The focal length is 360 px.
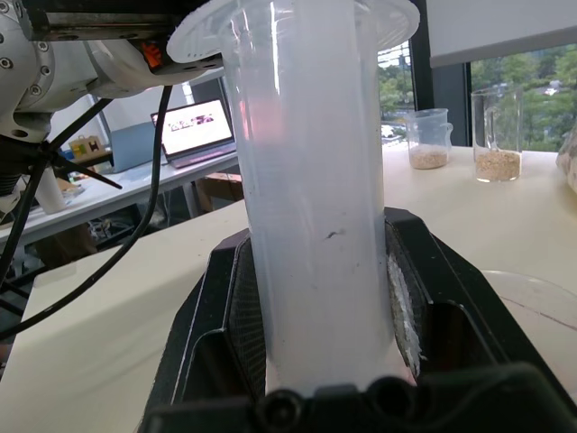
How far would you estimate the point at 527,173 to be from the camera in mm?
524

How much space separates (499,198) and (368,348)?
46.1cm

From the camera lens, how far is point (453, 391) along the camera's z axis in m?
0.054

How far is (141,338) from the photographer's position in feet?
0.983

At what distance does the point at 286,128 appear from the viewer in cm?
7.1

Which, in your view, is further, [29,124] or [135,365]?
[135,365]

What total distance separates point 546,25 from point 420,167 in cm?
30.8

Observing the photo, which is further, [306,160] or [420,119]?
[420,119]

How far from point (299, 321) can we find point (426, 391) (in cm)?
3.0

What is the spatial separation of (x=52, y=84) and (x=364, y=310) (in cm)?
20.6

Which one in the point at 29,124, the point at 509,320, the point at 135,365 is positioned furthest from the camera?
the point at 135,365

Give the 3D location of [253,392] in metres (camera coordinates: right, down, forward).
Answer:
(-0.006, 0.034, 0.068)

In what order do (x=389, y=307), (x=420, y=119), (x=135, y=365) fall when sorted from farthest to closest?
(x=420, y=119) > (x=135, y=365) > (x=389, y=307)

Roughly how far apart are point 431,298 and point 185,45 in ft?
0.252

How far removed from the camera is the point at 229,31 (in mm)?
74

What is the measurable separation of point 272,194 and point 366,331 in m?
0.037

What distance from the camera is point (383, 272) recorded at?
0.262ft

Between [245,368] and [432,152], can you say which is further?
[432,152]

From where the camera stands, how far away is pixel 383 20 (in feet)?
0.262

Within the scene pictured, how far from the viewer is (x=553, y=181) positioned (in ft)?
1.577

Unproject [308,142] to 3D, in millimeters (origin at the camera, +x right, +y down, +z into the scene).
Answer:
(5, -14, 71)

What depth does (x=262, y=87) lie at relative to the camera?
2.81 inches

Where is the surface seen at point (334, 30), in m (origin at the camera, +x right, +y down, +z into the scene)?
(0.010, -0.036, 0.068)
